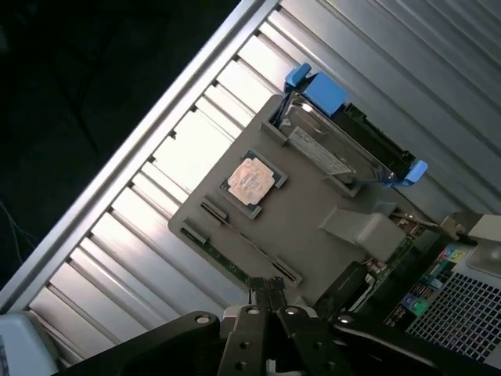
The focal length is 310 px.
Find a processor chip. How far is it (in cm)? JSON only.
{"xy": [251, 180], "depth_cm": 35.0}
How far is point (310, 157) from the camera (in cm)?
33.4
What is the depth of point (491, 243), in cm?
29.0
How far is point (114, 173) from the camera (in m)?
0.371
